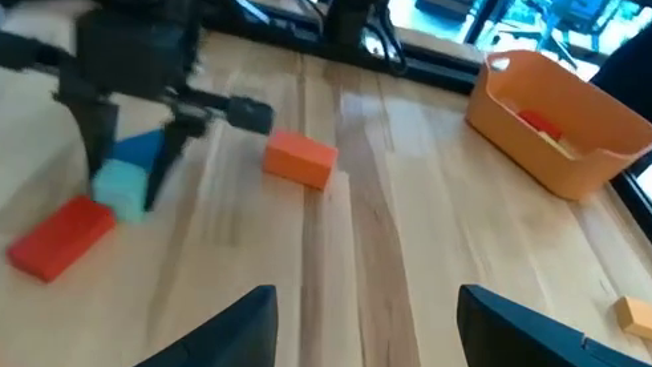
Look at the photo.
Prompt: Does the orange block at pixel (299, 158) lie left or right of the jaws? Tell me briefly.
Response: Looks like left.

Prompt: Camera view: the red block at pixel (63, 238) left or right of the gripper? Tell me briefly.
Response: Hmm, left.

Prompt: Gripper needs to go left or right to reach the blue block at pixel (118, 185)? Tell me briefly.
Response: Left!

